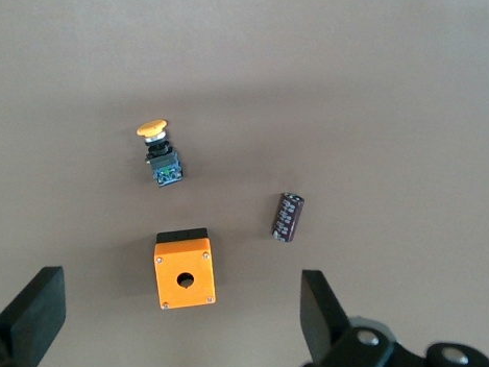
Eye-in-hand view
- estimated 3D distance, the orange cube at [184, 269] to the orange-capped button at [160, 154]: 0.15m
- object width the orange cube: 0.07m
